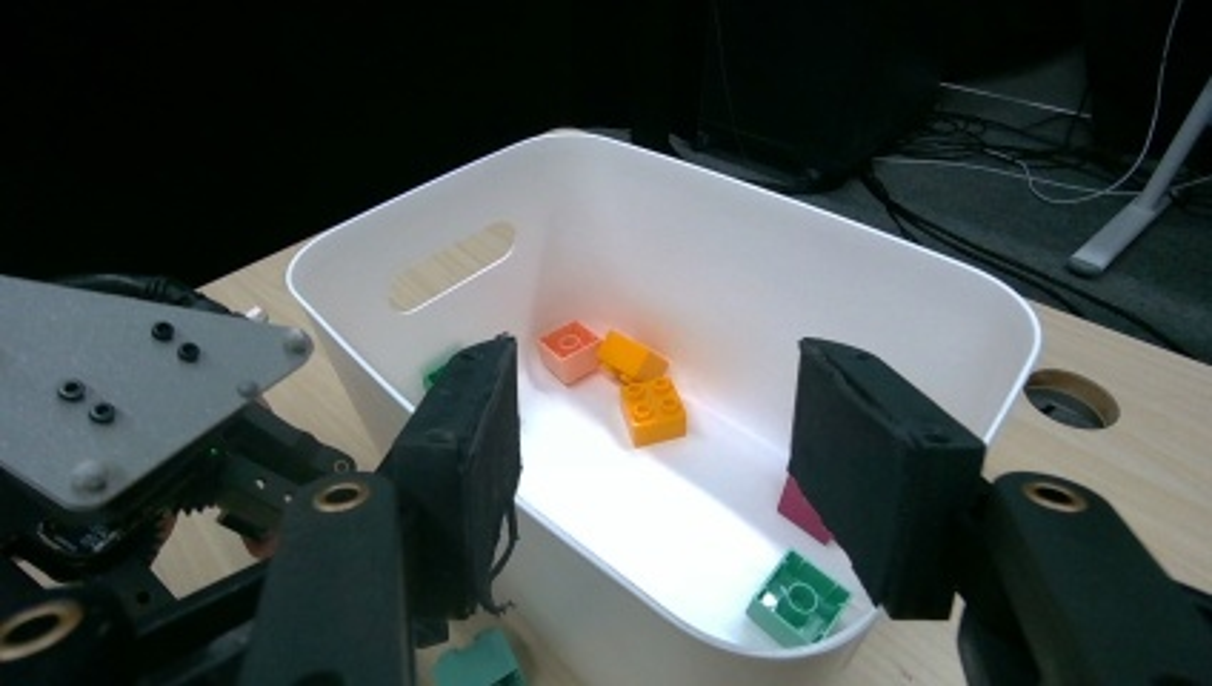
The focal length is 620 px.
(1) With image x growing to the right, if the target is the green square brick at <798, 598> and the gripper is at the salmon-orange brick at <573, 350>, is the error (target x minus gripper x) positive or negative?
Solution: positive
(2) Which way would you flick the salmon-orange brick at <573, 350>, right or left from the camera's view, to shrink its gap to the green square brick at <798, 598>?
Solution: right
